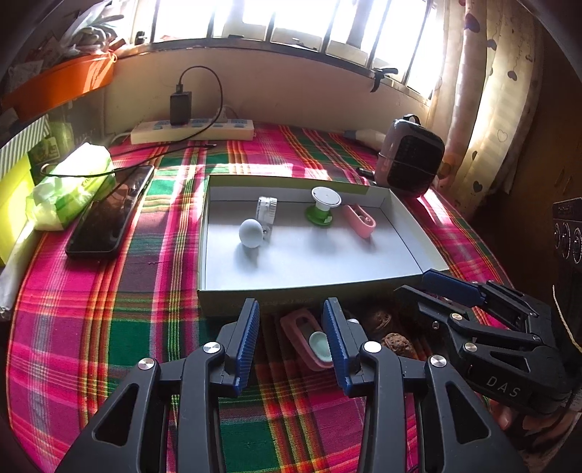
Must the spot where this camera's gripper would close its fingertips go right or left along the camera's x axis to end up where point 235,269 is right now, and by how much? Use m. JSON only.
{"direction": "left", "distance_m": 0.047}

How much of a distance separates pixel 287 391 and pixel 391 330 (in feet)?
0.299

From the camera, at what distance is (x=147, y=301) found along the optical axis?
0.148 meters

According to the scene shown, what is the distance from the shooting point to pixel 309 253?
21.8 cm

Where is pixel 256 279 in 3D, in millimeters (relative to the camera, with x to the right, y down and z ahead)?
(-29, 27, 184)

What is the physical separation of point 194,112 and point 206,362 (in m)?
0.541

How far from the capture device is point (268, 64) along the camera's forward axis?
38.8 centimetres

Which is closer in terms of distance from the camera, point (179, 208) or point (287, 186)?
point (179, 208)

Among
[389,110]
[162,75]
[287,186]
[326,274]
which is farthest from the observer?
[389,110]

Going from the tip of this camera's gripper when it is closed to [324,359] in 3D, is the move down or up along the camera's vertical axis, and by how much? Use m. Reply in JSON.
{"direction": "down", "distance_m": 0.036}

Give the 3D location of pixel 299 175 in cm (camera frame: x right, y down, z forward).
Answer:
(1.2, -10.8, 32.7)

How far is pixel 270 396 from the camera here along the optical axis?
0.407ft

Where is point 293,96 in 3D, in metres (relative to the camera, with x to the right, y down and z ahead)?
(0.005, -0.370, 0.462)

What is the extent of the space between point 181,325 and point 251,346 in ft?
0.267

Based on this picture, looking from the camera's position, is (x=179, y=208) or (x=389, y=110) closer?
(x=179, y=208)

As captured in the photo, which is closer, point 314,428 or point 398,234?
point 314,428

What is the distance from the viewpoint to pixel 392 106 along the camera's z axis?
51.7cm

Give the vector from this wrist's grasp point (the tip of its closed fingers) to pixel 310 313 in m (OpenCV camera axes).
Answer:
(0.014, 0.011, 0.021)

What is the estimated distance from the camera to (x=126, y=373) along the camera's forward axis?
0.105 m

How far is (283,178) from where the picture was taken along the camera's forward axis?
244mm

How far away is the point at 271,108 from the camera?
474 mm

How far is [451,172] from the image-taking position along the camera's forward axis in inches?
17.46

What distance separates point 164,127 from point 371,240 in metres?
0.415

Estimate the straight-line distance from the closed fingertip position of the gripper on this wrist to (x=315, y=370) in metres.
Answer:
0.053

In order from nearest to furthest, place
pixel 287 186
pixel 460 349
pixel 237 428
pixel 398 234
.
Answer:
pixel 460 349 → pixel 237 428 → pixel 287 186 → pixel 398 234

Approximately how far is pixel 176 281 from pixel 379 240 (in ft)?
0.734

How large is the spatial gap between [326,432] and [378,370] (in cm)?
9.3
